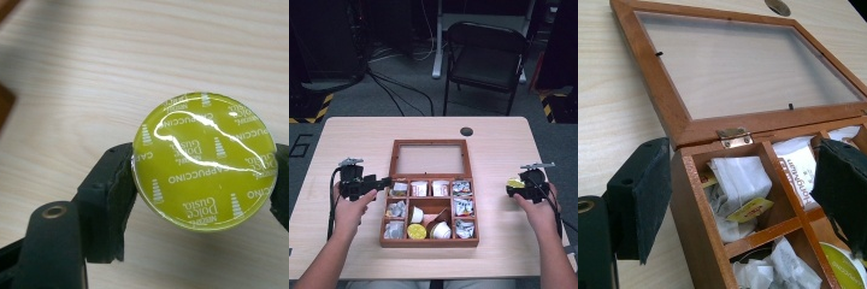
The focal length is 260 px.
(1) How far back from the lens is the coffee capsule at (203, 160)? A rough figure will do.
Solution: 8 cm
(2) Pixel (253, 127) is how far from the camera? A rough figure will do.
Solution: 8 cm
(3) Estimate the true distance between the coffee capsule at (203, 160) and pixel (253, 127). A rough figure will do.
Solution: 2 cm
